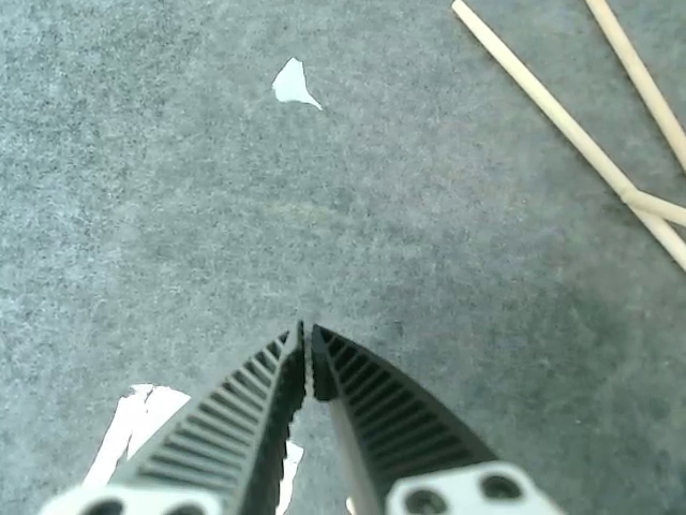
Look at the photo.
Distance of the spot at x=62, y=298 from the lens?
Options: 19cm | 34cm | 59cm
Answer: 19cm
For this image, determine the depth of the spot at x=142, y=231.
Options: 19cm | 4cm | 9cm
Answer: 19cm
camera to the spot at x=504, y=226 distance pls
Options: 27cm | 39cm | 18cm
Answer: 18cm
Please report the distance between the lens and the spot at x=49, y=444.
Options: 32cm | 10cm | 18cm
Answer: 18cm
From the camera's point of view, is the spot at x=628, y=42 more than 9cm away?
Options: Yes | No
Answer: Yes
